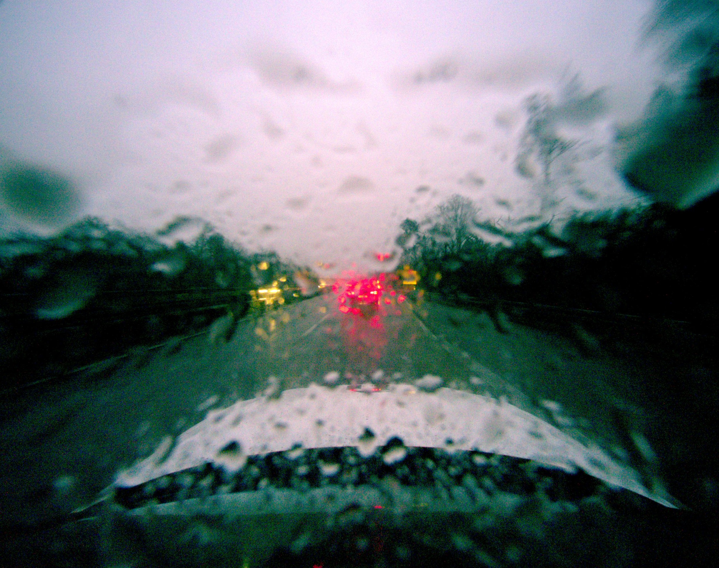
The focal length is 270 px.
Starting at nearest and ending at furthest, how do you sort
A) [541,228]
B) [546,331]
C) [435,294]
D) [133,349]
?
[133,349] → [546,331] → [541,228] → [435,294]

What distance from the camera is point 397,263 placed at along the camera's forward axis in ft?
148

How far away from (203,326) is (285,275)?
16167mm

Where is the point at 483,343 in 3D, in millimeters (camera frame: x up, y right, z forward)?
(-1548, 3065, 6906)

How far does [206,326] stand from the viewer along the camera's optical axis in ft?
33.8

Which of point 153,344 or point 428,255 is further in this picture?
point 428,255

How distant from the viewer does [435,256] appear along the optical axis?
44.2 meters

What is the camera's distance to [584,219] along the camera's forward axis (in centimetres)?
3788

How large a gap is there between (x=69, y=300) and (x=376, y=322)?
36.0ft

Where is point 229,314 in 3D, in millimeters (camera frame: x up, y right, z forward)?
(-1526, -6467, 12881)

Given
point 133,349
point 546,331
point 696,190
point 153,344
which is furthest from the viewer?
point 696,190

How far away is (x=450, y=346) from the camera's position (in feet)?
21.7

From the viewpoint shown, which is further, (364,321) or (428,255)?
(428,255)

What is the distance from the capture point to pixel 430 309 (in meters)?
44.4

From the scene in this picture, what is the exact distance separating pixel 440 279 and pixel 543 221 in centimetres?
1936

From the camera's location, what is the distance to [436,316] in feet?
144

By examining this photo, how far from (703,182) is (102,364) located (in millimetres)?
18763

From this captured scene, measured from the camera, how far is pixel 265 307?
1696 centimetres

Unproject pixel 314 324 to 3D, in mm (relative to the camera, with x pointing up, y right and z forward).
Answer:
(-1580, -1891, 10217)

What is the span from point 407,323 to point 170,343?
39897 millimetres

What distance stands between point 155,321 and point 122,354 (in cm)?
314

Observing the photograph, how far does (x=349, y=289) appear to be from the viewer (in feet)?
46.5

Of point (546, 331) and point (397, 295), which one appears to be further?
point (397, 295)
